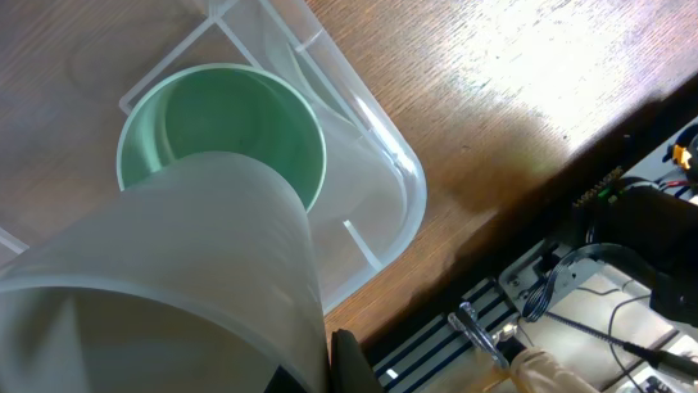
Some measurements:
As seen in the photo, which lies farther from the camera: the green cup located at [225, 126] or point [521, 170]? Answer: point [521, 170]
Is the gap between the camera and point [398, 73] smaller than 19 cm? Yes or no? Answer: no
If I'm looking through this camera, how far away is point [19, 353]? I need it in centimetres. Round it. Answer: about 10 cm
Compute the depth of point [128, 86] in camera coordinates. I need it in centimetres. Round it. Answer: about 22 cm
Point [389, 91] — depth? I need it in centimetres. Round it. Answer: about 26 cm
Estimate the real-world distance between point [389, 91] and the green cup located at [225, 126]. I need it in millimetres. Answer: about 103 mm
